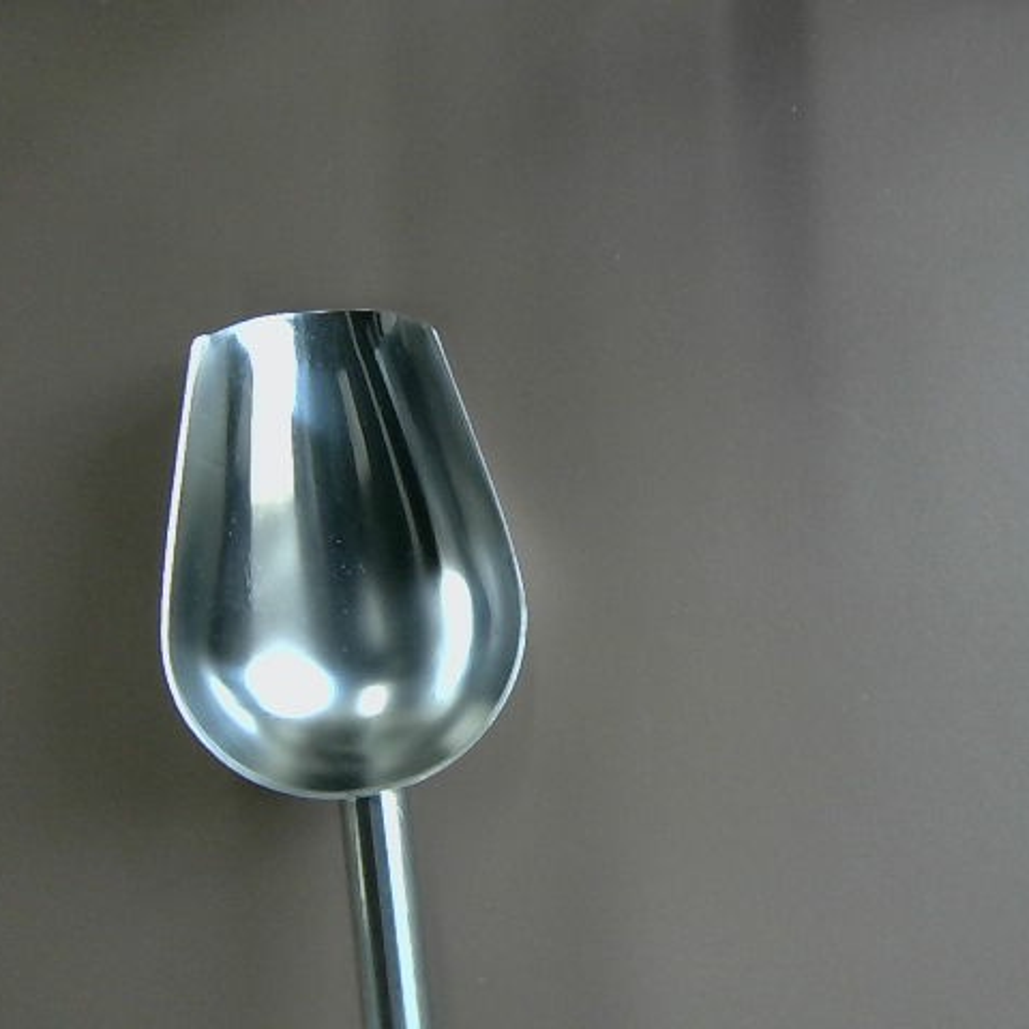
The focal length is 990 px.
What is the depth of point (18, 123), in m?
0.326
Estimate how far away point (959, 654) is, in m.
0.312
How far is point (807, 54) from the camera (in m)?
0.324
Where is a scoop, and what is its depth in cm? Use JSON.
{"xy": [344, 612], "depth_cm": 27.5}
